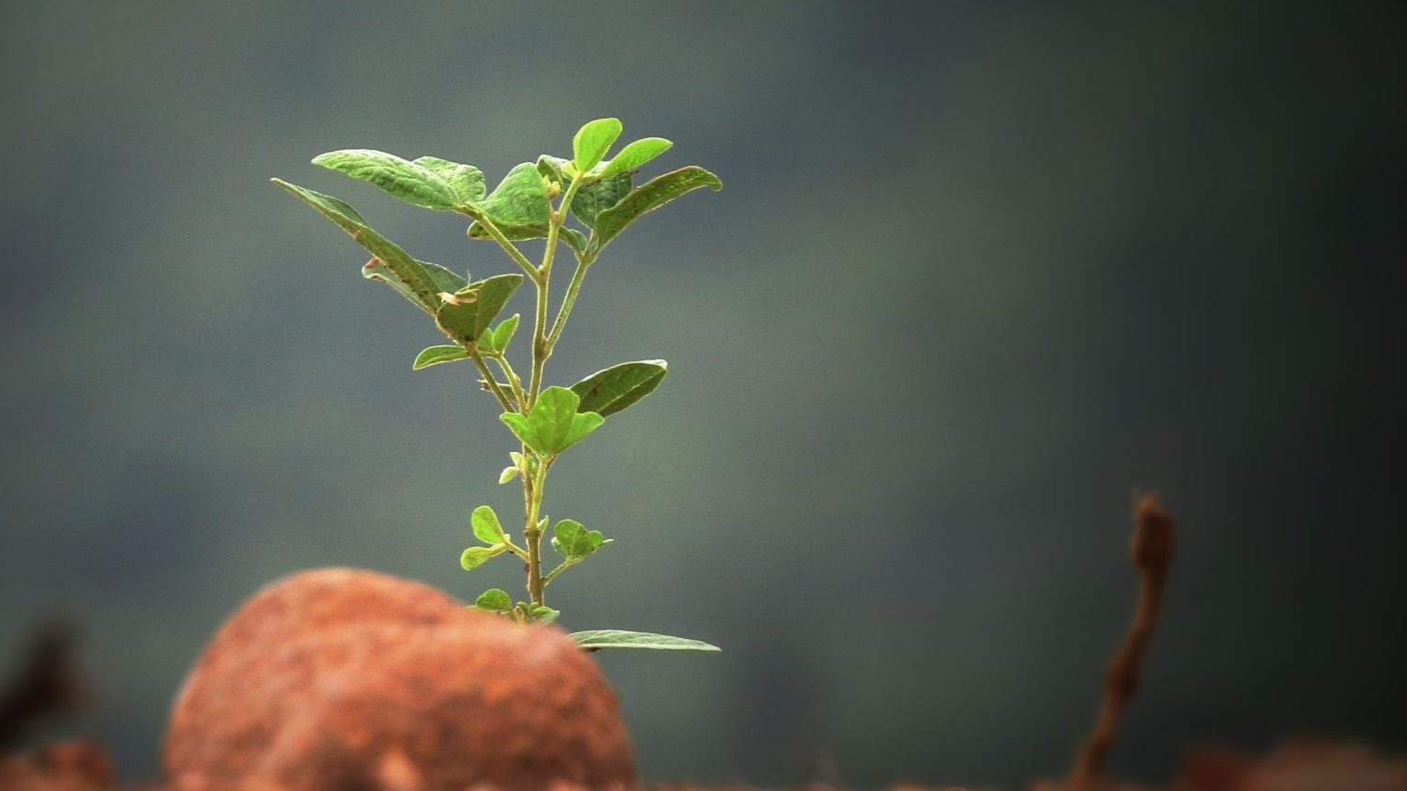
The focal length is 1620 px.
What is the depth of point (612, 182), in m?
0.280
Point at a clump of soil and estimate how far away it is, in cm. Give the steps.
Position in the image: (392, 699)
Edges: (184, 687), (622, 720)
Span in the image = √((622 − 184)² + (720 − 687)²) = 439 px
Actual span ≈ 5.3 cm
Distance from the camera = focal length × actual span / span in the image = 1620 × 5.3 / 439 = 19.6 cm
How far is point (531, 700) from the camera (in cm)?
19.4
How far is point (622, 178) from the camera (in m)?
0.281
